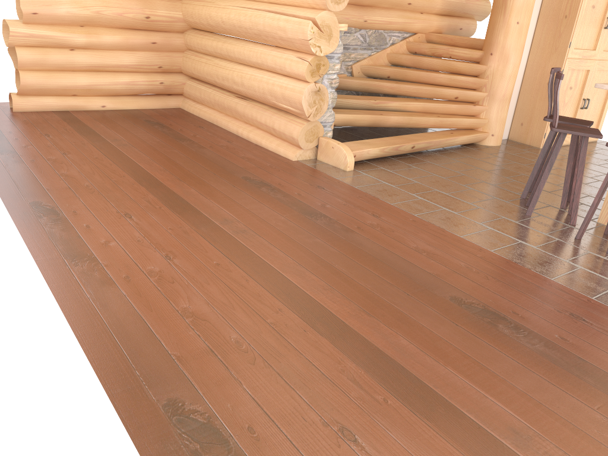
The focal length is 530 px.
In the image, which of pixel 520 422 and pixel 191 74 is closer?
pixel 520 422

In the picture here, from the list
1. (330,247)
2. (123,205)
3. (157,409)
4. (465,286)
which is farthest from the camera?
(123,205)

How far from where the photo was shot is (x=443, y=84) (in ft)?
25.4

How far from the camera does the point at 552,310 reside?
11.1 ft

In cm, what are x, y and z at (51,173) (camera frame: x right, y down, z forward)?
(-233, -50, 486)

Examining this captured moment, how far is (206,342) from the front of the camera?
2725 mm

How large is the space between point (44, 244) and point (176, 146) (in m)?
2.78

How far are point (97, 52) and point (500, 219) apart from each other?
18.9ft

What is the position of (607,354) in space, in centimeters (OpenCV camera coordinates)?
(171, 72, 298)

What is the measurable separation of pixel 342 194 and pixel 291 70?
1.67 m

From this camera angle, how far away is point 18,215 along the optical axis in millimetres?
3940

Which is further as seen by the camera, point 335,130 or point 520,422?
point 335,130

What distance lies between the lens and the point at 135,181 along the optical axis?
488 centimetres

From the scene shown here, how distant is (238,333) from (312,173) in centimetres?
309

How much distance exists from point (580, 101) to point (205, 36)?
5.81 metres

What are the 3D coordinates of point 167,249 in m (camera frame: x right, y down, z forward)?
(-0.95, 0.15, 3.66)

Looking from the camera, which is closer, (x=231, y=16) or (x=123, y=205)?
(x=123, y=205)

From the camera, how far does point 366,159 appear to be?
20.6 feet

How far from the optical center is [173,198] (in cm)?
459

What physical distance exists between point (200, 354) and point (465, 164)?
498 centimetres

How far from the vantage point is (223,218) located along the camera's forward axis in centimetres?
427

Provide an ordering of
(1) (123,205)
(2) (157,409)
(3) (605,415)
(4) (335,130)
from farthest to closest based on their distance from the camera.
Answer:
(4) (335,130) → (1) (123,205) → (3) (605,415) → (2) (157,409)

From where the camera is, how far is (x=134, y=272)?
3.32 m
